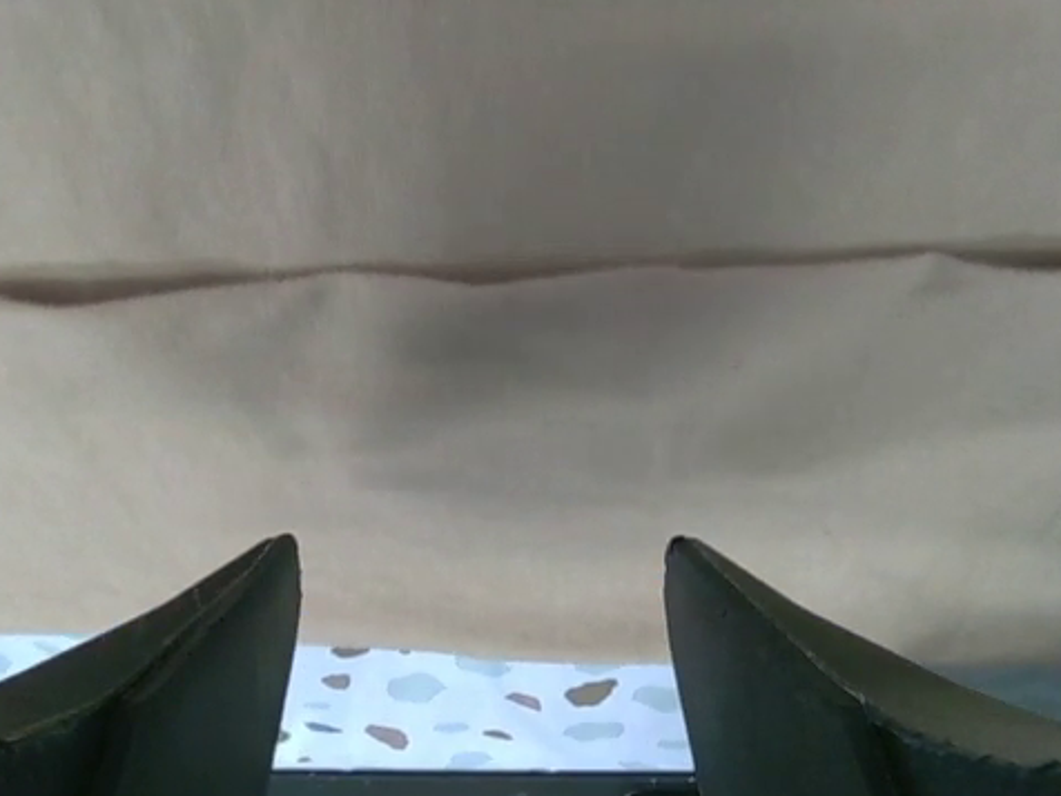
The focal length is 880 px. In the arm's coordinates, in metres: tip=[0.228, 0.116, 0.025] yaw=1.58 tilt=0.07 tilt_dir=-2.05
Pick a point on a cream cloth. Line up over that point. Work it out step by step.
Cream cloth: pixel (219, 96)
Where the gripper would land: (489, 453)
Error right in the picture ≈ -0.034 m
Error up in the picture ≈ 0.070 m
Picture right, in the arm's axes = (cos(yaw), sin(yaw)) = (cos(1.58), sin(1.58)) = (-0.009, 1.000)
Picture up, in the arm's axes = (-sin(yaw), cos(yaw)) = (-1.000, -0.009)
Move = error right × picture right + error up × picture up = -0.034 × (-0.009, 1.000) + 0.070 × (-1.000, -0.009) = (-0.070, -0.035) m
Target = tip + move = (0.228, 0.116) + (-0.070, -0.035) = (0.158, 0.081) m
Length of the move = √((-0.070)² + (-0.035)²) = 0.078 m
Lined up before moving (within 0.02 m)? 0.078 ≥ 0.02, so no
